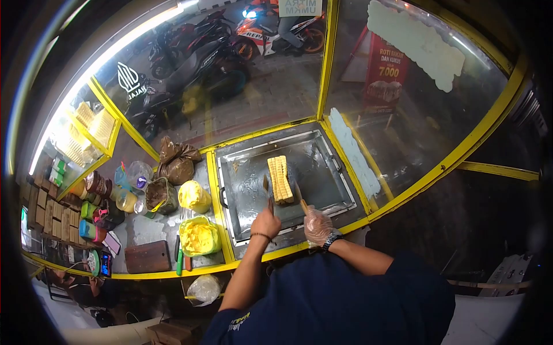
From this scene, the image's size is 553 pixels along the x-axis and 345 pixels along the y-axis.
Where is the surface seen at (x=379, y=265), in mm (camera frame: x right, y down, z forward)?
(237, 218, 343)

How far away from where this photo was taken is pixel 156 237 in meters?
0.656

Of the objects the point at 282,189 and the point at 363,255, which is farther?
the point at 282,189

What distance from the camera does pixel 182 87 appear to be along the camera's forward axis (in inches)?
59.44

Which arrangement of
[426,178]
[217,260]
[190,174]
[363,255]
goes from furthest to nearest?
1. [190,174]
2. [217,260]
3. [363,255]
4. [426,178]

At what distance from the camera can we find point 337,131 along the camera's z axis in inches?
30.22

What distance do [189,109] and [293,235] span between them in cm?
88.4

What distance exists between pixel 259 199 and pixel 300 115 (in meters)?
1.524

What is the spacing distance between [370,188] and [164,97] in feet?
7.316

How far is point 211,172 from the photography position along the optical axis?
0.792 metres

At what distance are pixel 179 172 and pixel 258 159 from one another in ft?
1.245

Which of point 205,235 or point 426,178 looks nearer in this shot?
point 426,178

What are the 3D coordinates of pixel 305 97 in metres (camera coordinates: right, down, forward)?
(0.308, -1.028, 2.141)

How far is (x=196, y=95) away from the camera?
910 millimetres

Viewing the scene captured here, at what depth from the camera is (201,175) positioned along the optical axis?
0.790 meters

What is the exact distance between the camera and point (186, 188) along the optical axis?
639 millimetres

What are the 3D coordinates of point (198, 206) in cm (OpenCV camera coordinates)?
(-32.8, 12.1, 64.2)

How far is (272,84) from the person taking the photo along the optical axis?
2288 millimetres

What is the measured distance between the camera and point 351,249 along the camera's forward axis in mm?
426

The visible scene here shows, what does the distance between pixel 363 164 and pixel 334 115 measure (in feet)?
0.861

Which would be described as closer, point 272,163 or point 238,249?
point 238,249

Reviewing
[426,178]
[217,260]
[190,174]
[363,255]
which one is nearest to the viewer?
[426,178]

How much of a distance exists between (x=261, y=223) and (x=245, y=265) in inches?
5.03
